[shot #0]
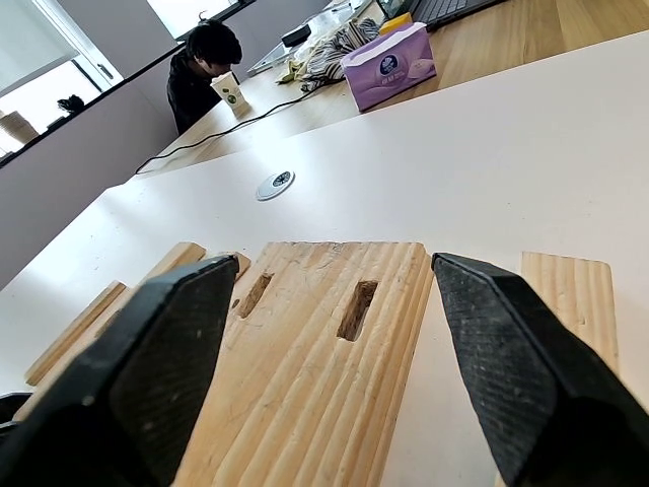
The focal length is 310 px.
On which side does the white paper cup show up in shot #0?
left

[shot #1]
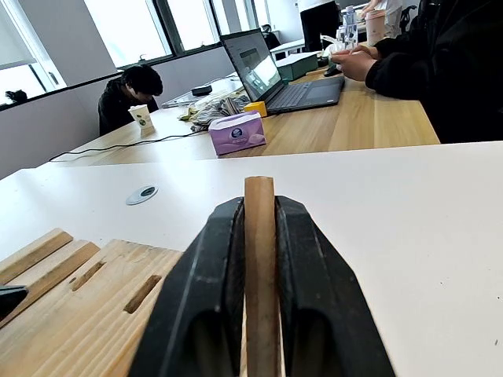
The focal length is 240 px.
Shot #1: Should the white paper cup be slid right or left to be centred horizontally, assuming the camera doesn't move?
left

